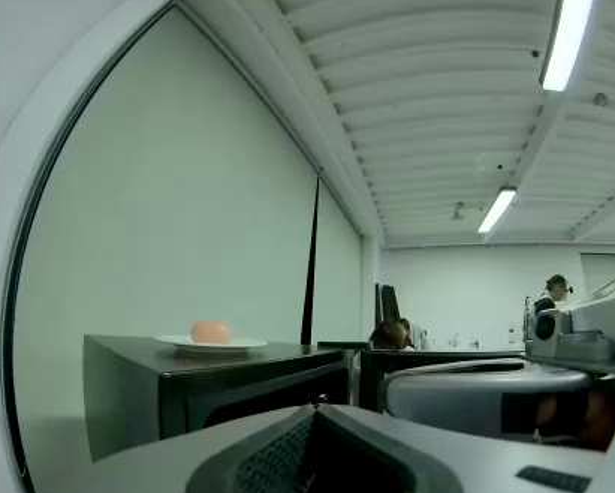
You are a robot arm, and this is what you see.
30 cm: is the plate at (213, 346) farther than that from the camera? Answer: No.
Is the surface at (210, 141) further back in the scene than the surface at (294, 227)? Answer: No.
Could you estimate how far the surface at (316, 137) is from the camera? No need to be exact. Answer in a sentence. Answer: The depth is 190 cm.
